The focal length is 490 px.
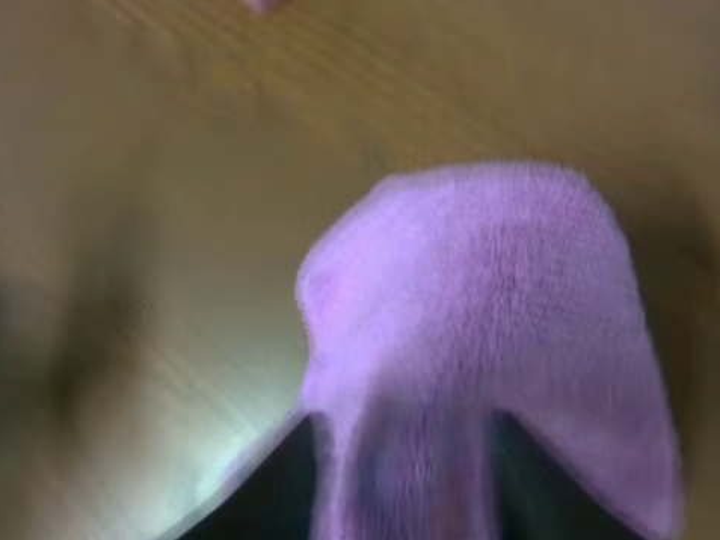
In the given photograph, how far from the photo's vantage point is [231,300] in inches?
12.02

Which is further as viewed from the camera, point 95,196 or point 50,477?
point 95,196

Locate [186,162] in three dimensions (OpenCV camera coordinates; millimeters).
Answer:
(-116, -73, 340)

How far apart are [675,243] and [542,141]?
0.094m

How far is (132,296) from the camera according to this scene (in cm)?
32.3

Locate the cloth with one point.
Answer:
[482, 300]

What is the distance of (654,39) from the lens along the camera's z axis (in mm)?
281

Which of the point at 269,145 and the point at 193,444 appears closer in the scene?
the point at 193,444

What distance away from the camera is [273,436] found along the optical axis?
0.278 metres

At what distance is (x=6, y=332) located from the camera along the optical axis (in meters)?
0.340

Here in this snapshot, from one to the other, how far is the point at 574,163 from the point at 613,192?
28mm

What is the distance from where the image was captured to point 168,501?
28.4 cm

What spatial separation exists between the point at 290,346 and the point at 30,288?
19.0 cm

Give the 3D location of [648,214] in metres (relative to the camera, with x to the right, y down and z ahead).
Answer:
(0.159, -0.030, 0.256)

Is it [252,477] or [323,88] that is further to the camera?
[323,88]

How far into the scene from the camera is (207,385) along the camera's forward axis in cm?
29.5

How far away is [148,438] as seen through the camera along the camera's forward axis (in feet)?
0.972

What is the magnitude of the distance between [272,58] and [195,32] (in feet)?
0.227
